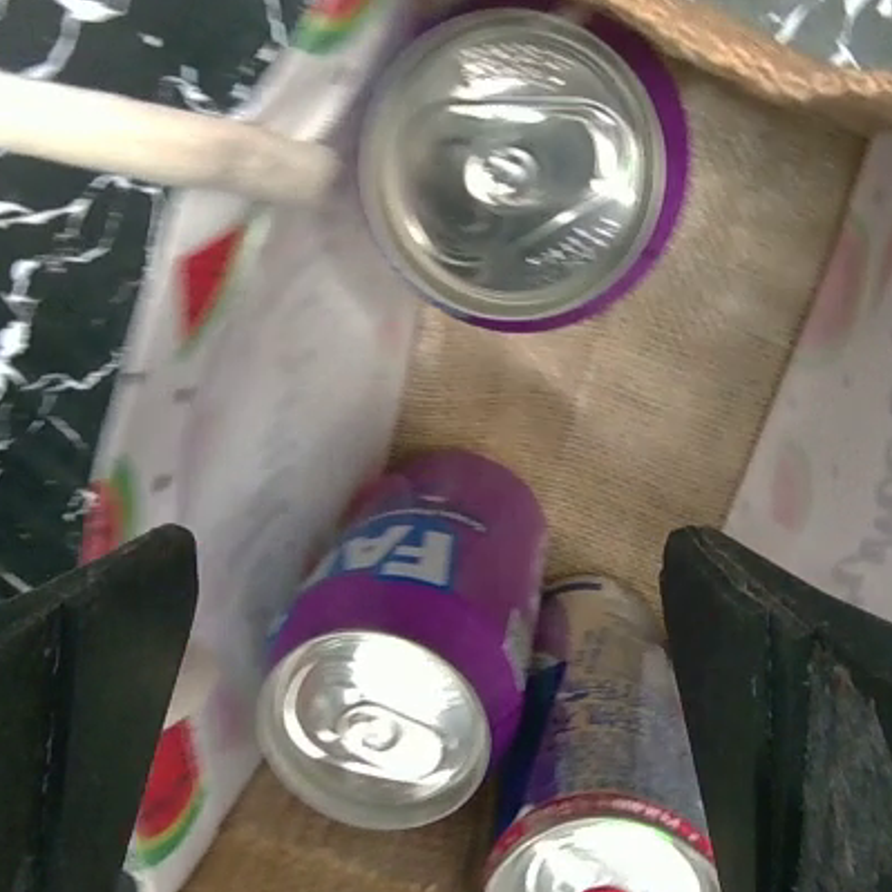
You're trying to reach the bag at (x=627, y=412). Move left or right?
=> Right.
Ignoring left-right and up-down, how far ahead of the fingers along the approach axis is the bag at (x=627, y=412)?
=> 10.5 cm.
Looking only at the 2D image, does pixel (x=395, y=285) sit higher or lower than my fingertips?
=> Higher.
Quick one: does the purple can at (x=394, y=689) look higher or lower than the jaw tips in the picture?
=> Lower.
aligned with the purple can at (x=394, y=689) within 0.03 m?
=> No.
